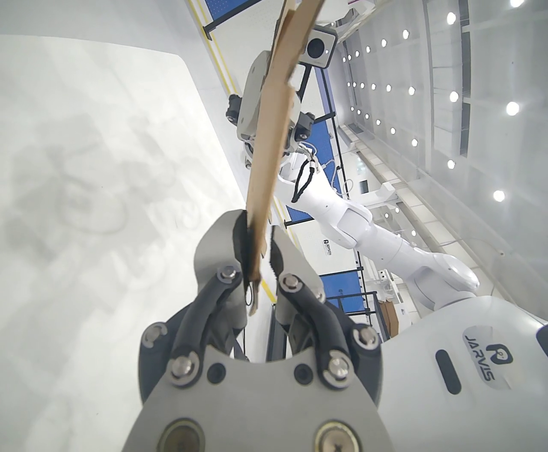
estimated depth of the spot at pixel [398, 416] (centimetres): 32.4
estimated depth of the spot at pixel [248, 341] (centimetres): 170.7
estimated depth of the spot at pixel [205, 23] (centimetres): 226.3
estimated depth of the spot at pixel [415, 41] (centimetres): 366.9
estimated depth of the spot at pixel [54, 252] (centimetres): 19.2
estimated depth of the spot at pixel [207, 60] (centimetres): 218.3
